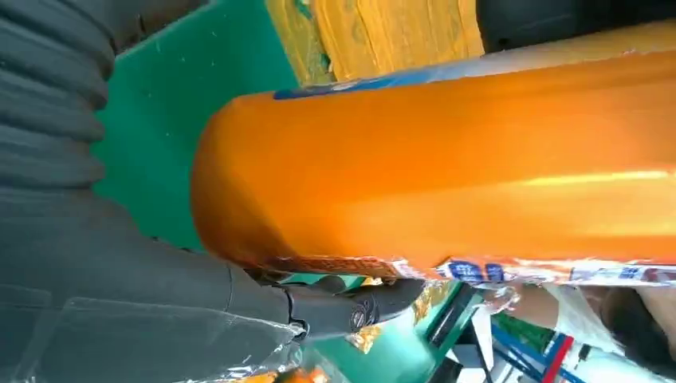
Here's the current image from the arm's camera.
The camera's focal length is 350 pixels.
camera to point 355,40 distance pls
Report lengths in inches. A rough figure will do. ~11 inches.
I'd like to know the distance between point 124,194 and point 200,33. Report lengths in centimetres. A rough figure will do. ~11 centimetres.
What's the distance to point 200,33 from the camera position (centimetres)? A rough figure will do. ~20 centimetres.
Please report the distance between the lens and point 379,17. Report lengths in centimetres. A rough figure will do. ~29 centimetres.
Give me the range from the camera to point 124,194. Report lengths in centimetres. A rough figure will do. ~20 centimetres.
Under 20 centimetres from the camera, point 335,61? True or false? False.
